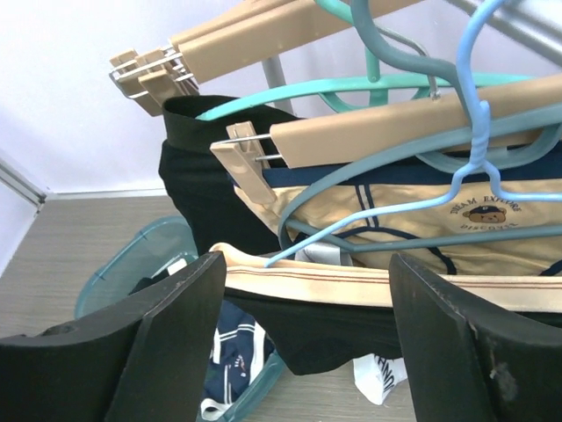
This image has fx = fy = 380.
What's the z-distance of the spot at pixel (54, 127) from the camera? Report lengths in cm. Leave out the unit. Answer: 79.0
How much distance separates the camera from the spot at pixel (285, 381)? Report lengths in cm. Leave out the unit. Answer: 57.2
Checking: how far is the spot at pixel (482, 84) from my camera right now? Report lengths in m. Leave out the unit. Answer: 0.164
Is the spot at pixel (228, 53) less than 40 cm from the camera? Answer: Yep
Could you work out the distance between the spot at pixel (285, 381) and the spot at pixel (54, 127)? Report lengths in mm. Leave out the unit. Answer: 660
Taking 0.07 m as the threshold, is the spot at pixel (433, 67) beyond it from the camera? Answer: Yep
